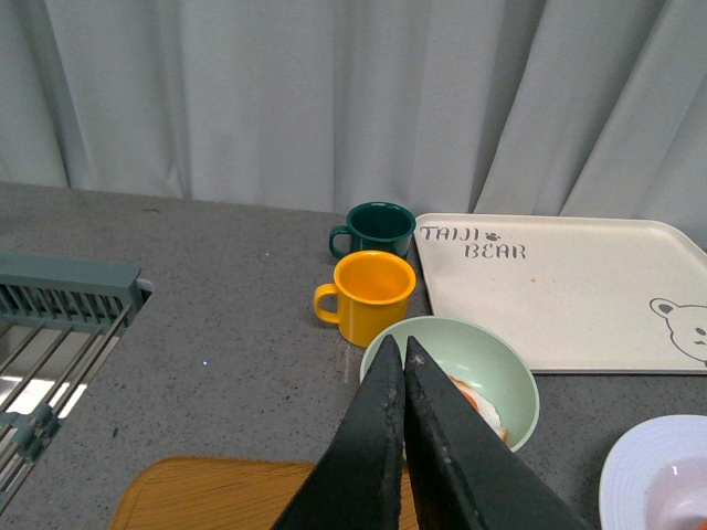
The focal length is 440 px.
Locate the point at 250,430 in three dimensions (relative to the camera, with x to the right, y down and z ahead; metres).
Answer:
(-0.083, 0.128, 0.355)

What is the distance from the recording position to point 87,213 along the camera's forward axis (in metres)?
0.602

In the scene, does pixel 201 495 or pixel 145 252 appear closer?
pixel 201 495

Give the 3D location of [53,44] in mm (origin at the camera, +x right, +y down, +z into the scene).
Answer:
(-369, -280, 539)

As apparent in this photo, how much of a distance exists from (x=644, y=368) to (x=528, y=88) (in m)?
0.322

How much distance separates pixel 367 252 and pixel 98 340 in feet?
1.083

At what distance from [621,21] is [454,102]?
189 mm

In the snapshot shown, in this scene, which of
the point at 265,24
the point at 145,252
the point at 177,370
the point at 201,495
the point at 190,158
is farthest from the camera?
the point at 190,158

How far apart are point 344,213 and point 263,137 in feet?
0.497

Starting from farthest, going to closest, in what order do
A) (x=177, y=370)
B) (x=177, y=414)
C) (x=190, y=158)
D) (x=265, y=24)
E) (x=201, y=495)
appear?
(x=190, y=158)
(x=265, y=24)
(x=177, y=370)
(x=177, y=414)
(x=201, y=495)

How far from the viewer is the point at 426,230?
599mm

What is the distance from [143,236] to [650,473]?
579 mm

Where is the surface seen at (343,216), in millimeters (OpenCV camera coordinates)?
(-14, -77, 624)

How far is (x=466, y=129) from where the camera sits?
0.539 m

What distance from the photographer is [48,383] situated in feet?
1.455

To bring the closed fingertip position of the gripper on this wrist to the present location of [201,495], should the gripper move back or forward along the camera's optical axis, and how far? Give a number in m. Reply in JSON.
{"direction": "forward", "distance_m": 0.199}

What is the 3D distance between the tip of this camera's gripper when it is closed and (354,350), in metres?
0.331

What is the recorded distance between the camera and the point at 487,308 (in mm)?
488

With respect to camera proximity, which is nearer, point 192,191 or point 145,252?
point 145,252

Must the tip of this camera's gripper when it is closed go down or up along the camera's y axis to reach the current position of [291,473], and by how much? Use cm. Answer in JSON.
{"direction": "down", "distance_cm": 12.7}

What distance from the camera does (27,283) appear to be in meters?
0.493

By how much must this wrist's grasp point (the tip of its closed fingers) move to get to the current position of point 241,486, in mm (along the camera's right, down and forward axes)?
(-88, 132, 205)

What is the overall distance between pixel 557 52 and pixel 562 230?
238 mm

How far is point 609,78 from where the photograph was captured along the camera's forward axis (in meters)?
0.509

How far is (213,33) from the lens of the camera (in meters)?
0.496

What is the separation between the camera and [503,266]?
1.790 ft
